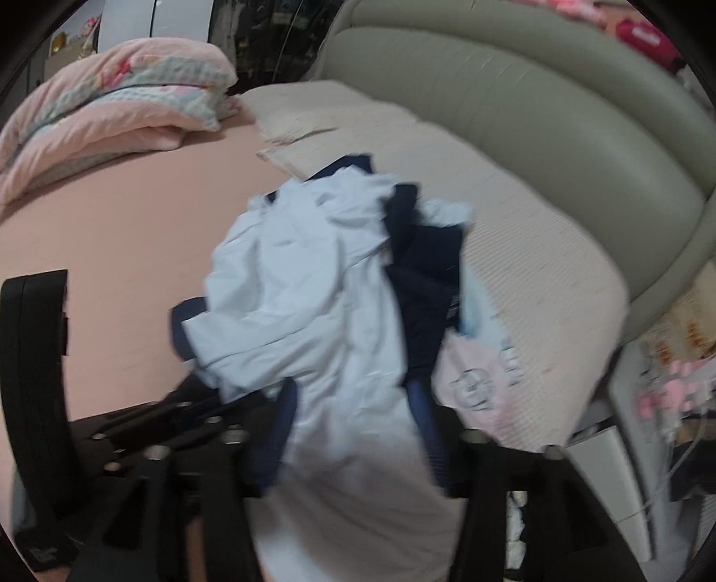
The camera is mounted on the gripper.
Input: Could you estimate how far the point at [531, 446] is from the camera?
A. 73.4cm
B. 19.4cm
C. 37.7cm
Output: B.
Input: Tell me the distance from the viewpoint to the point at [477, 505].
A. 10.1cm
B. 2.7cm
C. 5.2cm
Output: C.
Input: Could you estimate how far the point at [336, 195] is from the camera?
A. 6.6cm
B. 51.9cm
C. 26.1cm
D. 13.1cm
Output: C.
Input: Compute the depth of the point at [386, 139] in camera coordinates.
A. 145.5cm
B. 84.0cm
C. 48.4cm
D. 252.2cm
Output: C.
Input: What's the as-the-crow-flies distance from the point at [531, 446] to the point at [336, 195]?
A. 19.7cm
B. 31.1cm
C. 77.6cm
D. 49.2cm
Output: B.
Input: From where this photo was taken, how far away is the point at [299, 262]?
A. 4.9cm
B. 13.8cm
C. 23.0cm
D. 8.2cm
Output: C.
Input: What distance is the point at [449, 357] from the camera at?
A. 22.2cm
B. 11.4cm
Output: A.
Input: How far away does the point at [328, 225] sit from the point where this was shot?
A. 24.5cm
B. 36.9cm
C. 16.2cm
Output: A.
